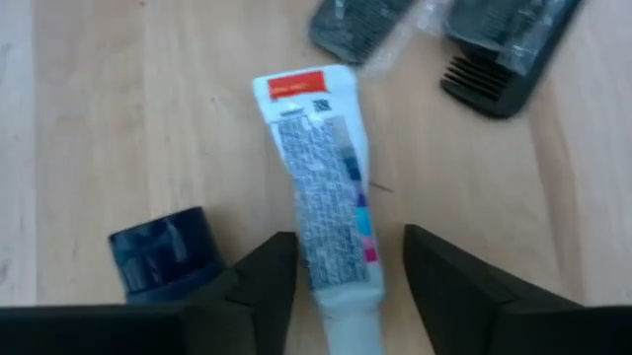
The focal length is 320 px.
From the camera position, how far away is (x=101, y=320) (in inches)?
1.41

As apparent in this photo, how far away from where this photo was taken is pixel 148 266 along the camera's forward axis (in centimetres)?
8.5

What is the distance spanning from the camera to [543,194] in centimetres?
10.2

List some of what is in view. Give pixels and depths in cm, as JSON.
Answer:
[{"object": "blue cap", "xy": [158, 250], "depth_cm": 8.6}, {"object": "whitish tube", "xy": [321, 192], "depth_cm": 9.1}]

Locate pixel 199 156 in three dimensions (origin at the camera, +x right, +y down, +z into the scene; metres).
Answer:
(-0.043, -0.009, 0.114)

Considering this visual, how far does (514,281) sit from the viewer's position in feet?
0.220

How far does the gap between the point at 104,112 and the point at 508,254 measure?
15.1 cm

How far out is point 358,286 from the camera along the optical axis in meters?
0.088

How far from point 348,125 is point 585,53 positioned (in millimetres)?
83

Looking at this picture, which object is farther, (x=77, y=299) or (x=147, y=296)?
(x=77, y=299)

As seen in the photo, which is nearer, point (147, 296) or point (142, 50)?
point (147, 296)

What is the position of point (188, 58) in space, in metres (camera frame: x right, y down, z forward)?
(-0.049, -0.046, 0.119)

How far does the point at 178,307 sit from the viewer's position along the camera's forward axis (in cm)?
3.7

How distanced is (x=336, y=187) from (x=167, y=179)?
64mm

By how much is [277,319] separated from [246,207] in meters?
0.044

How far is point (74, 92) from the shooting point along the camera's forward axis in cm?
12.2

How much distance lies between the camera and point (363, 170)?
98 mm
